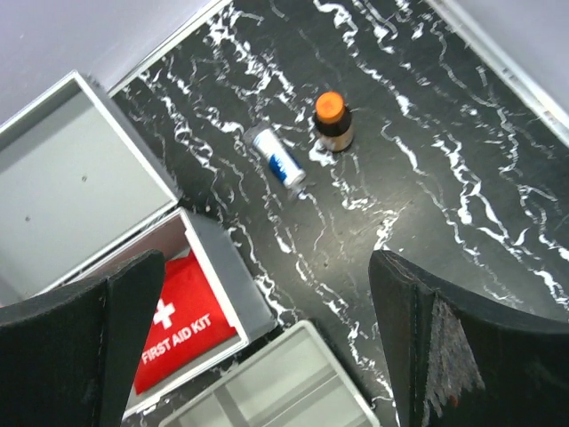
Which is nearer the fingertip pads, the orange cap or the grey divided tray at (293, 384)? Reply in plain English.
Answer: In the comparison of the orange cap and the grey divided tray at (293, 384), the gripper's nearest is the orange cap.
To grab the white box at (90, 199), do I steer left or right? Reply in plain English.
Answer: Horizontally, the white box at (90, 199) is offset from the gripper to the left.
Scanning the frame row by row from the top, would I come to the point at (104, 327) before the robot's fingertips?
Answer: No.
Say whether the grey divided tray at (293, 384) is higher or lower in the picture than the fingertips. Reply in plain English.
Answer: In the picture, the grey divided tray at (293, 384) appears lower than the fingertips.
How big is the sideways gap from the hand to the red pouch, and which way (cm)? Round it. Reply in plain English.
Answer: Measured sideways from the fingers, the position of the red pouch is 11 cm to the left.
